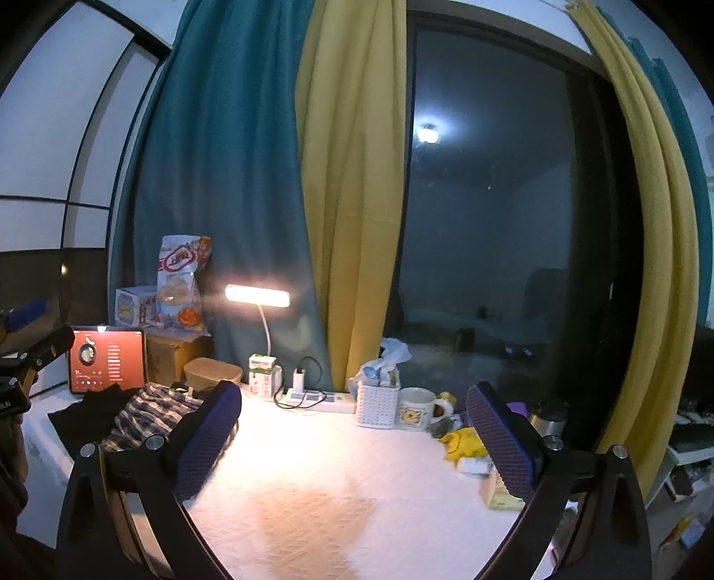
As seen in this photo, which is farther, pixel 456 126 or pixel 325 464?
pixel 456 126

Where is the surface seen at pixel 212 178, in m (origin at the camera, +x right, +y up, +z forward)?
(-0.403, 0.365, 0.654)

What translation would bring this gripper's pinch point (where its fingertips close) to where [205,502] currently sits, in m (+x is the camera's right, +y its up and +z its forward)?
(-0.242, -0.282, 0.183)

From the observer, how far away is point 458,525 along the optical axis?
1.022ft

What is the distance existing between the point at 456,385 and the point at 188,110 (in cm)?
133.1

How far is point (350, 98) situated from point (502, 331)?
88.0 cm

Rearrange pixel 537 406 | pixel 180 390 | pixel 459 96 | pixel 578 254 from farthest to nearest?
1. pixel 578 254
2. pixel 459 96
3. pixel 180 390
4. pixel 537 406

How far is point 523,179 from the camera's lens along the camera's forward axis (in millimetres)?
796

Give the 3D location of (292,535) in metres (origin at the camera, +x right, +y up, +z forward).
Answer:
(-0.089, -0.338, 0.292)

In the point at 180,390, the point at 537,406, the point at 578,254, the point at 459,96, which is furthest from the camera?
the point at 578,254

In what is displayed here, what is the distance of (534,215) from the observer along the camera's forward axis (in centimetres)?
82.7

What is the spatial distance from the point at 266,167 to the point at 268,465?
67.7 centimetres

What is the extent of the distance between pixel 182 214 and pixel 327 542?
3.043ft

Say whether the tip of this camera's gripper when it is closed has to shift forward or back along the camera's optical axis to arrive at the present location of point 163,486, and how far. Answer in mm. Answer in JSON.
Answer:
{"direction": "back", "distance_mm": 82}

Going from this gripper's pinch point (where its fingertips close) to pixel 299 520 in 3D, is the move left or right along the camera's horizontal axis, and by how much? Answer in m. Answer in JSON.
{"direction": "left", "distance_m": 0.085}

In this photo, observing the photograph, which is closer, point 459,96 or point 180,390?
point 180,390

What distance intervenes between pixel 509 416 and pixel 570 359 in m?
1.07

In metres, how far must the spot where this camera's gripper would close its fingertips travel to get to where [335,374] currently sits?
0.62

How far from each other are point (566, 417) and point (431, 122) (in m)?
0.89

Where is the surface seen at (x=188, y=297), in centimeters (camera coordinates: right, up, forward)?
(-46.8, 2.2, 68.2)

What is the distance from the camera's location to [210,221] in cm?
68.2

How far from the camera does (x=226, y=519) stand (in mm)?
291

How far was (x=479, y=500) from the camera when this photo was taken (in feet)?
1.19

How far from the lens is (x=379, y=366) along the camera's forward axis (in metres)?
0.68

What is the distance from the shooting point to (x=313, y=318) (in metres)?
0.66

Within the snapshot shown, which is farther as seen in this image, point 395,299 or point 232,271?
point 395,299

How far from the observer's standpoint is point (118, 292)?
23.89 inches
